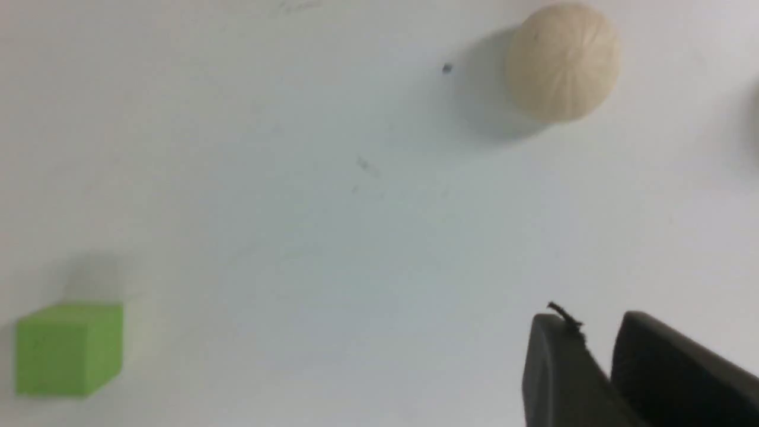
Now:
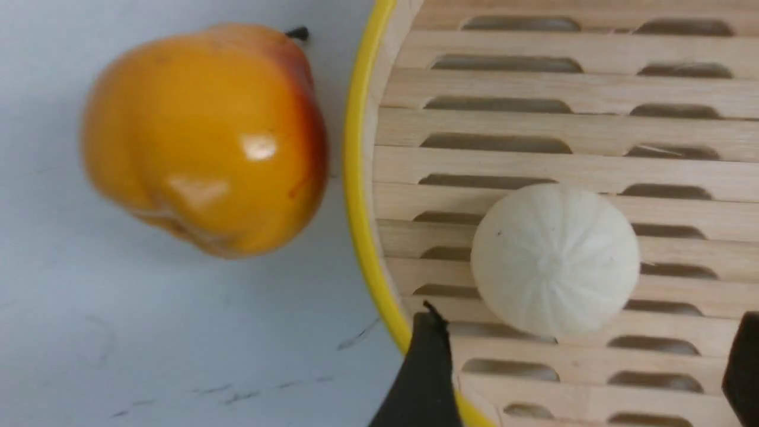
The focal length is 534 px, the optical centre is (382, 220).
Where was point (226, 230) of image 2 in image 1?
out of view
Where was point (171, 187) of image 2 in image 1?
out of view
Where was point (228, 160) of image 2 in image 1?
out of view
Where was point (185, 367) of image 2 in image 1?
out of view
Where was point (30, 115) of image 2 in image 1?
out of view
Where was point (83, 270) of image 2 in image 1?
out of view
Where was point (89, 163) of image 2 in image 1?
out of view
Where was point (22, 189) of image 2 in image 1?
out of view
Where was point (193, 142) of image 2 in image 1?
out of view
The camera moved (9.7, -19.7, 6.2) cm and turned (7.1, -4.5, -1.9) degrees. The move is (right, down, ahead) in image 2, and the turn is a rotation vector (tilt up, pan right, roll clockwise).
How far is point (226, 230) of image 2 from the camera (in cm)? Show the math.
In image 1: out of view, so can't triangulate
Estimated depth: about 16.7 cm
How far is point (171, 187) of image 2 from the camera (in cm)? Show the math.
In image 1: out of view, so can't triangulate
Estimated depth: about 15.4 cm
